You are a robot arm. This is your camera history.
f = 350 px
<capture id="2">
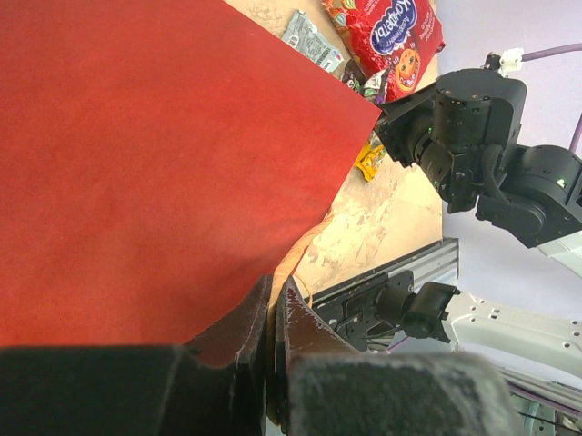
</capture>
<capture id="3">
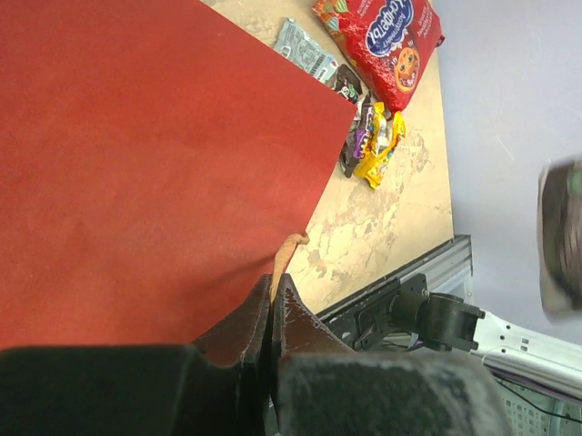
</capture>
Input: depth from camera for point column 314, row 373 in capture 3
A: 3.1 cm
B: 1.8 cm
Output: A
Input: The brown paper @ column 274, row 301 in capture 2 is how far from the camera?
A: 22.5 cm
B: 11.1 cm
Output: B
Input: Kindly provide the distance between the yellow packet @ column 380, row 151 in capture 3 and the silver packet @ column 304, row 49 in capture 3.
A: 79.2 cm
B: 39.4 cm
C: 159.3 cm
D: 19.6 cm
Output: D
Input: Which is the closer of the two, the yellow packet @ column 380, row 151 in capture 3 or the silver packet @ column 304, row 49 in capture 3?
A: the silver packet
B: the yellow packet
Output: A
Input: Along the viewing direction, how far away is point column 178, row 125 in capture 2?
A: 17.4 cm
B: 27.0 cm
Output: A
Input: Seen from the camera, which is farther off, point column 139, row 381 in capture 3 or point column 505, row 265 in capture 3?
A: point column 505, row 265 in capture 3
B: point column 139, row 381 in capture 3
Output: A
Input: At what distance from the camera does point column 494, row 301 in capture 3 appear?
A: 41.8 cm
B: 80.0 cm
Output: B
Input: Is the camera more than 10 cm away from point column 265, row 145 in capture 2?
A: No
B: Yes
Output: B
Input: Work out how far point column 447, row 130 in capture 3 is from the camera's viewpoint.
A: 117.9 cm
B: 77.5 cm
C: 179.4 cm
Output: B
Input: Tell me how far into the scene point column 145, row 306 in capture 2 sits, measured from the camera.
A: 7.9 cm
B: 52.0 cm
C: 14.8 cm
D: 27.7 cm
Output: C
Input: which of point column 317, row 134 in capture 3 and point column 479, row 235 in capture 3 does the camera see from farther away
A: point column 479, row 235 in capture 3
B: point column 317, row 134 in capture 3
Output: A
